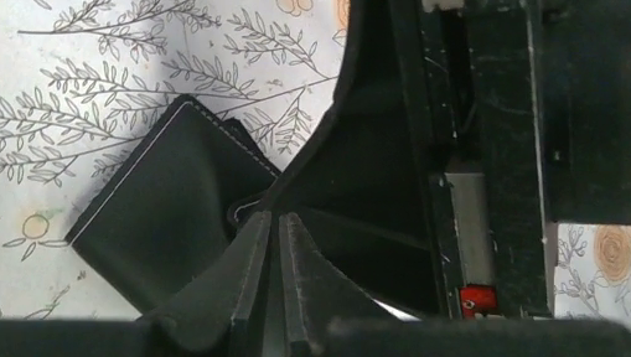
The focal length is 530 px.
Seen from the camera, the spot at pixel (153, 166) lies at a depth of 0.188 meters.
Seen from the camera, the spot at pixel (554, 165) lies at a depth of 0.111 meters.
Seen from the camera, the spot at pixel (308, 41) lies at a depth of 0.243 meters.
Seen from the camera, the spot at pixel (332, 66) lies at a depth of 0.249 meters.
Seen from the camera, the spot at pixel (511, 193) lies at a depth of 0.107 meters.
